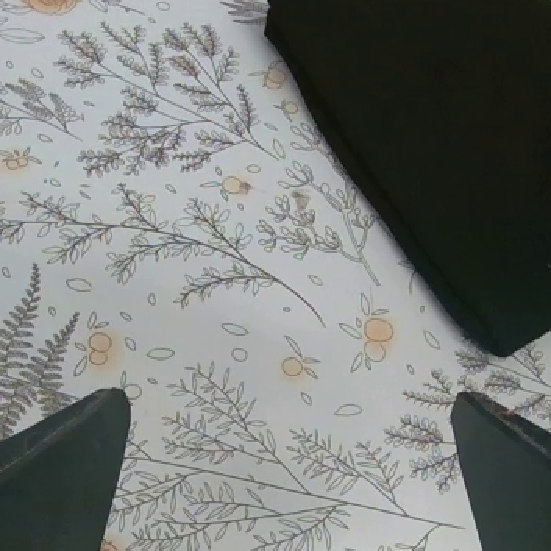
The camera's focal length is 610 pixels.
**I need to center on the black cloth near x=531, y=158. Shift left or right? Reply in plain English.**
The black cloth near x=531, y=158 is positioned to the gripper's right.

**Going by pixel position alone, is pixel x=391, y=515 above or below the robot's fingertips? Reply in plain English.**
In the image, pixel x=391, y=515 is below the robot's fingertips.

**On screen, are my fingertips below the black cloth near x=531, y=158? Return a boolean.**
True.

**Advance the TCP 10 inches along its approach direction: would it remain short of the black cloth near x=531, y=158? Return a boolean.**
false

